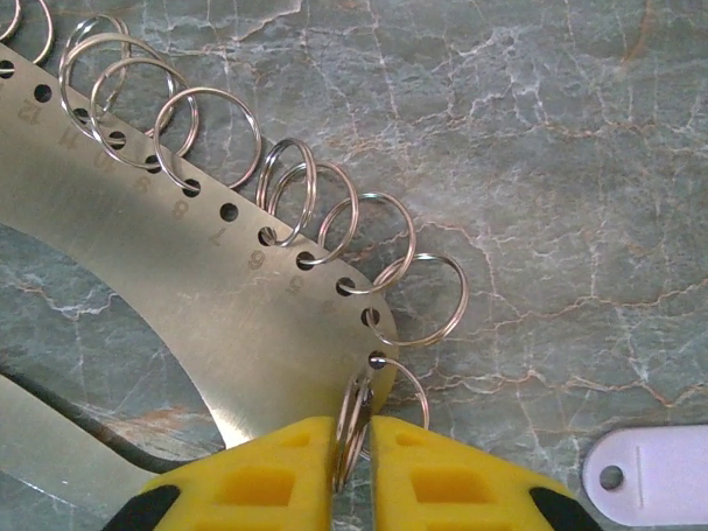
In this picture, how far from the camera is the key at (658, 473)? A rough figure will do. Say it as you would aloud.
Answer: one hundred three millimetres
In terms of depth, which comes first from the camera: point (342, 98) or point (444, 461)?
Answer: point (444, 461)
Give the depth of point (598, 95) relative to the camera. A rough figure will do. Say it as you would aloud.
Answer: one hundred five millimetres
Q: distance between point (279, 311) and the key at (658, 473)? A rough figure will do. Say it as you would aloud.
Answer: ninety-four millimetres
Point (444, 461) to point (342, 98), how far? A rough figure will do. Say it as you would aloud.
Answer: seventy-nine millimetres
